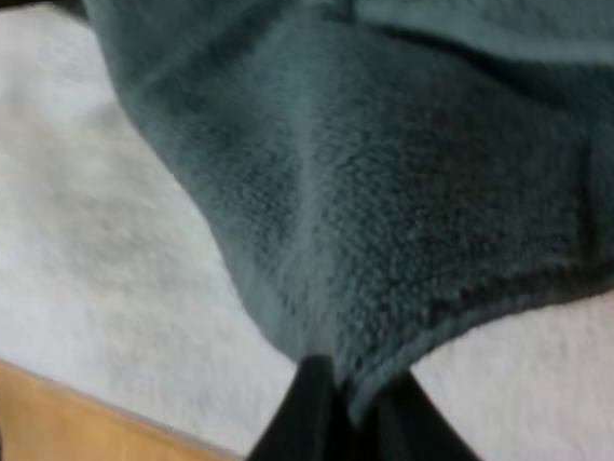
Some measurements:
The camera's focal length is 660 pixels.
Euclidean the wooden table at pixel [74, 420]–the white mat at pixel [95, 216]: 5.2 in
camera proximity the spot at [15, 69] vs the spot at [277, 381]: the spot at [277, 381]
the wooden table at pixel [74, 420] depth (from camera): 15.5 in
